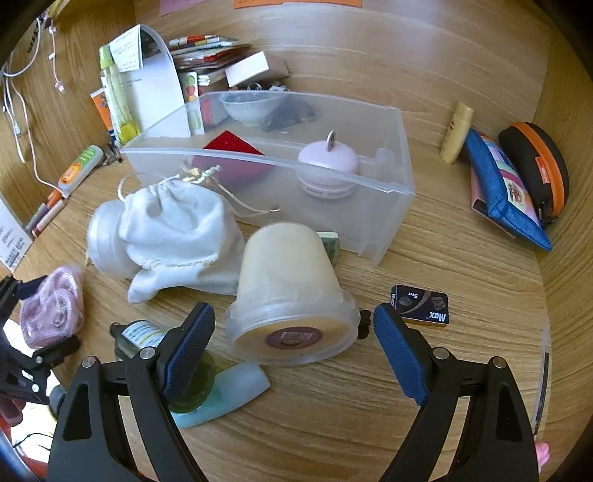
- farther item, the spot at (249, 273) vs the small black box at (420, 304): The small black box at (420, 304).
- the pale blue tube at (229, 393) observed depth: 107 millimetres.
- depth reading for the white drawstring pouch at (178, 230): 120 millimetres.
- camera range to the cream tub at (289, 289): 92 millimetres.
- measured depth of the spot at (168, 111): 284 millimetres.
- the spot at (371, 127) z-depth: 229 millimetres.
